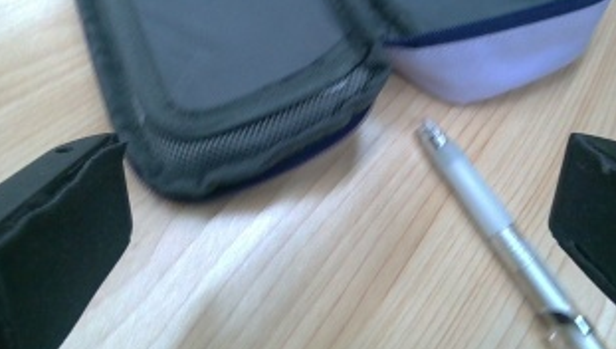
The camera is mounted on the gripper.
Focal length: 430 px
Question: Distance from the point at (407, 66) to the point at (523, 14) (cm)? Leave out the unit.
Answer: 4.9

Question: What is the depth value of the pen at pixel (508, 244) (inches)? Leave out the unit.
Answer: 6.2

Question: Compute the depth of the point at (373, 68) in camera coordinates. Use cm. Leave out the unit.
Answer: 15.6

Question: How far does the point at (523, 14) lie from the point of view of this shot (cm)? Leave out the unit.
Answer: 16.7

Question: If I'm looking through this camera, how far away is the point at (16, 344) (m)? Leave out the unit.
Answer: 0.059

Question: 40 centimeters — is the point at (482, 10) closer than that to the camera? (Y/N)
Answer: Y

